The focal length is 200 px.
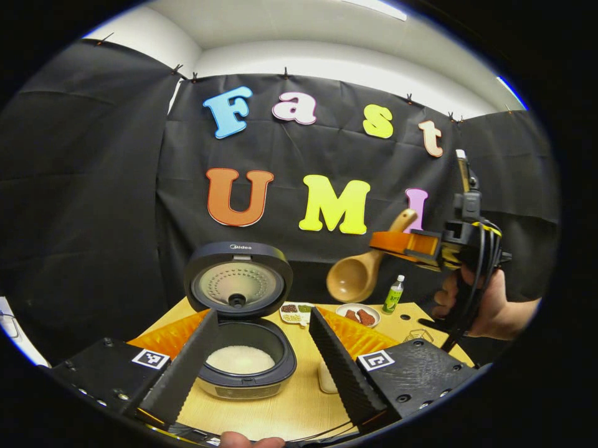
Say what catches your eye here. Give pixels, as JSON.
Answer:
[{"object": "wooden spoon", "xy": [357, 277]}, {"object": "counter", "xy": [304, 404]}]

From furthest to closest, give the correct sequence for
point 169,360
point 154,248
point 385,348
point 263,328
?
point 154,248 → point 263,328 → point 385,348 → point 169,360

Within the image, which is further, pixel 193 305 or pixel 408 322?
pixel 408 322

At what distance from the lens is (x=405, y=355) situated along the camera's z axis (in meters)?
0.06

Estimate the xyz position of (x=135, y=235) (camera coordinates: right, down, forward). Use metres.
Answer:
(-0.736, 0.057, 0.677)

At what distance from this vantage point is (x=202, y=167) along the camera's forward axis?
82.9 centimetres

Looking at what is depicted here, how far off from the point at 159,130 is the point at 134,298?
0.96 metres

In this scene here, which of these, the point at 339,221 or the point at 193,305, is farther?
the point at 339,221

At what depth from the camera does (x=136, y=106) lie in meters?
0.51

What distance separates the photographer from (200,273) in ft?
1.05

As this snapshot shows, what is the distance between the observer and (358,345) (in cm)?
8.6

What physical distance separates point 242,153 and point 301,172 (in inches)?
11.73

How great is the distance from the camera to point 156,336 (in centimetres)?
7.5

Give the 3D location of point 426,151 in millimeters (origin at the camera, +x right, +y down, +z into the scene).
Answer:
(723, -451, 871)

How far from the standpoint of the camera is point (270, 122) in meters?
0.84

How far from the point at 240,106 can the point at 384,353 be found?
109.5cm

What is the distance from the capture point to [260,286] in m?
0.40

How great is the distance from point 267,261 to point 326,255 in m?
0.65
